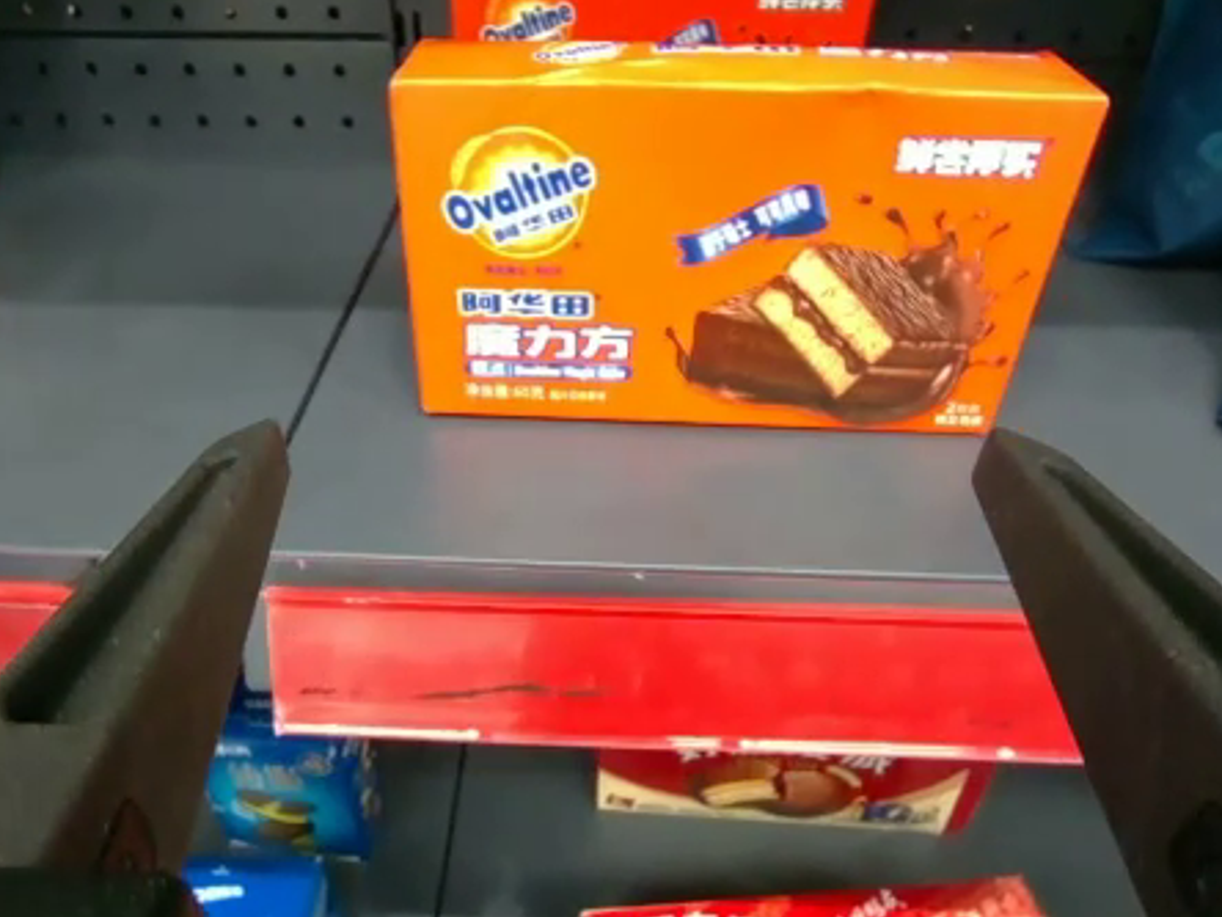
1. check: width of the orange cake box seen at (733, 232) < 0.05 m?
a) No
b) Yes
a
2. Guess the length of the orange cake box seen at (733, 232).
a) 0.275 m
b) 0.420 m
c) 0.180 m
c
